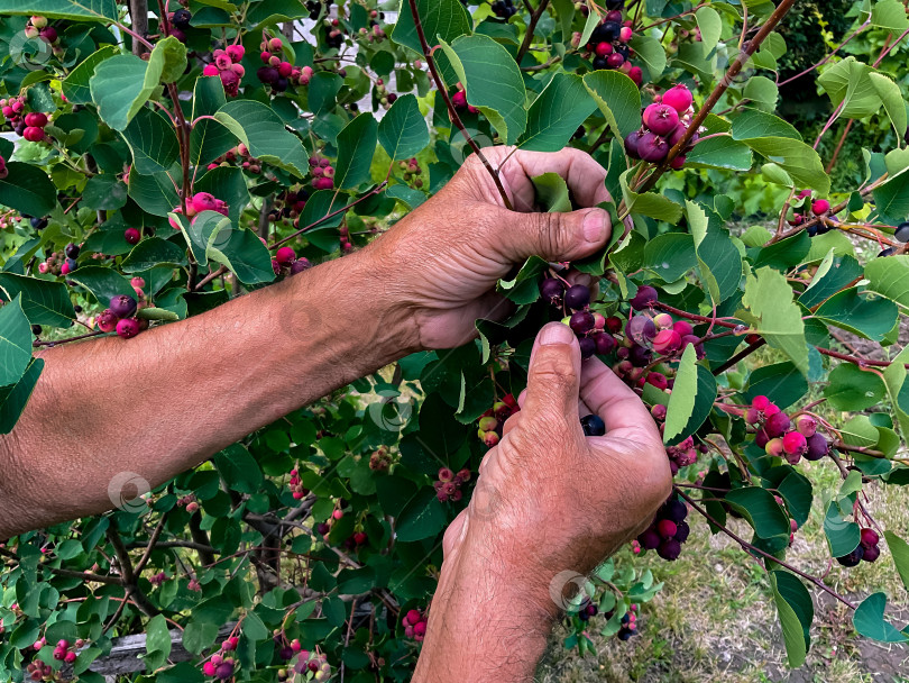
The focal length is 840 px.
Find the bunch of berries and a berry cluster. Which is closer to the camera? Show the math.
Bunch of berries: at (663, 127), depth ≈ 39.1 cm
Berry cluster: at (786, 433), depth ≈ 44.7 cm
Compare the depths: 39.1 < 44.7
Closer to the camera: bunch of berries
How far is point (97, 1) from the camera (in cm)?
38.6
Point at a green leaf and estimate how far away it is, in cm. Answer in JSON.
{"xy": [490, 82], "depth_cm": 39.7}
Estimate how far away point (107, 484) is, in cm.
58.2
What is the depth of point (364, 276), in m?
0.544
